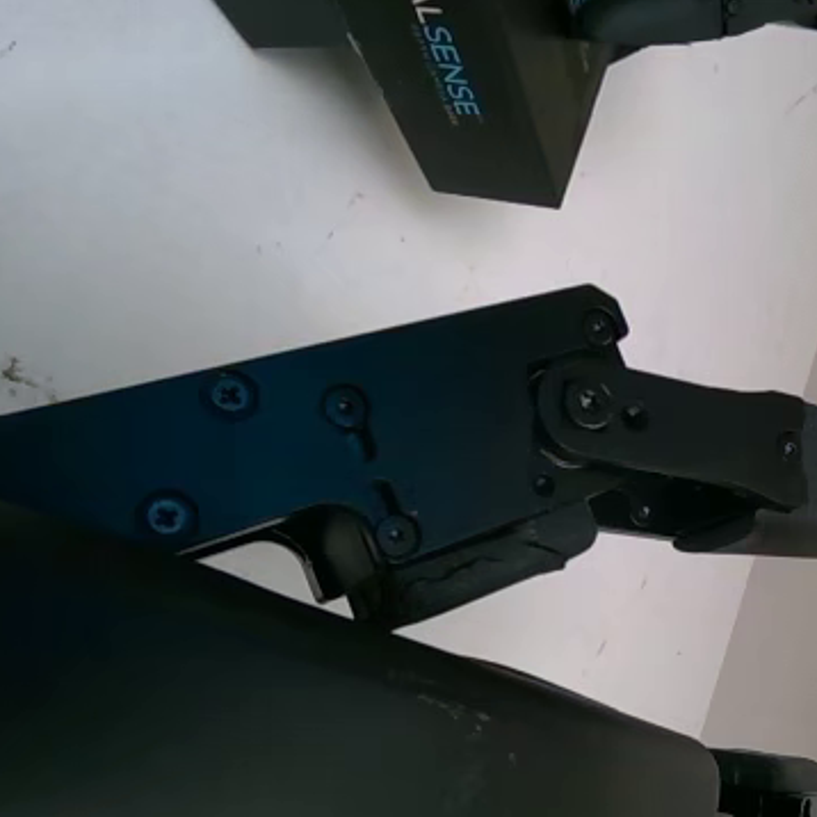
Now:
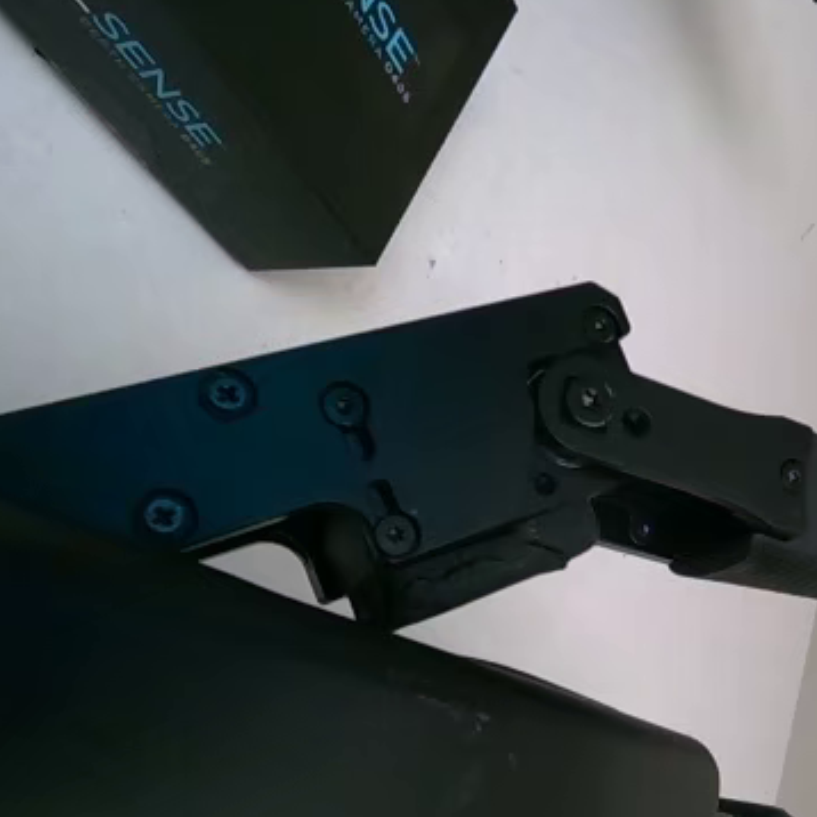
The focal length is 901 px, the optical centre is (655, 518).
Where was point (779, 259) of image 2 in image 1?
[767, 128]
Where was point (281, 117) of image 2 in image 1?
out of view
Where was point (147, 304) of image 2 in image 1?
[158, 88]
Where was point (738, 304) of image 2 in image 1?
[722, 169]
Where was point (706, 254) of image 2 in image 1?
[694, 113]
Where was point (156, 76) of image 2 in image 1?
out of view
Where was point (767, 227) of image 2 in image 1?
[758, 93]
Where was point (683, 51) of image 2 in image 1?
out of view
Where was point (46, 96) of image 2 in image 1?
out of view
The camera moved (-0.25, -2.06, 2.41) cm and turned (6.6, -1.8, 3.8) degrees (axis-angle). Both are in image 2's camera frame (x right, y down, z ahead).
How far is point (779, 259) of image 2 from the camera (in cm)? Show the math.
In image 1: (767, 128)
Lens distortion: small
Corrected for the turn = (767, 128) rotated by (-6.6, 1.8, -3.8) degrees = (769, 237)
Parallax in y = 237 - 259 = -22 px
Pixels from centre = 237 - 518 = -281 px
Depth = (focal length · move down - pixels from centre · move ahead) / parallax = (901 · (-2.06) - (-281) · 2.41) / (-22) = (-1856.06 - (-677.21)) / (-22) = -1178.85 / (-22) = 53.6 cm
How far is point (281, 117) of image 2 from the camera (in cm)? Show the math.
In image 1: out of view, so can't triangulate
Depth ≈ 18.1 cm
